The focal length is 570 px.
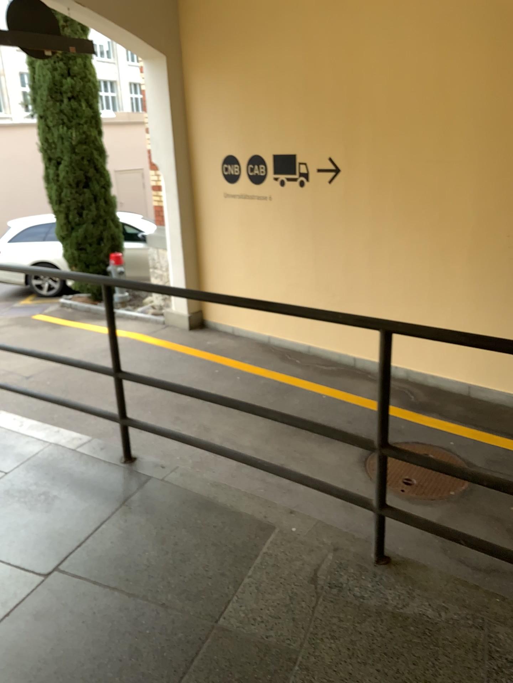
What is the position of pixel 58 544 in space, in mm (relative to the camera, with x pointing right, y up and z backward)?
(-778, -833, -2270)

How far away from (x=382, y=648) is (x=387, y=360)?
0.89m

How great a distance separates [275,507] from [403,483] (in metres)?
1.83

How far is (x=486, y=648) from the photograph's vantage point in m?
1.76

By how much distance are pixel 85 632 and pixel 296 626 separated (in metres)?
0.68

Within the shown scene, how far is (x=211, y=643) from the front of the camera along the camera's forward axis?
180cm

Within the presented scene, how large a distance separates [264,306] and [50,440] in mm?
1564

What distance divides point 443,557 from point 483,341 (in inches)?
76.9

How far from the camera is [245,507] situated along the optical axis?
2465 mm

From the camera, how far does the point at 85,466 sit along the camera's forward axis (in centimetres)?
281

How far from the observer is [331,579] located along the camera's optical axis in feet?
6.70

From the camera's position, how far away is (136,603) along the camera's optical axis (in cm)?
197

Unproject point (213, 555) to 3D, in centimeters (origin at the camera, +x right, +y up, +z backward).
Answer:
(-16, -84, -218)

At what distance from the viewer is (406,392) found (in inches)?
193

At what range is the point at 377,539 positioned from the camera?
208cm

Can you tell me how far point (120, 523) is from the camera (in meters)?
2.38

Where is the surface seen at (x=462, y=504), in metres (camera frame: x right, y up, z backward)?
(1.39, -1.15, -3.86)
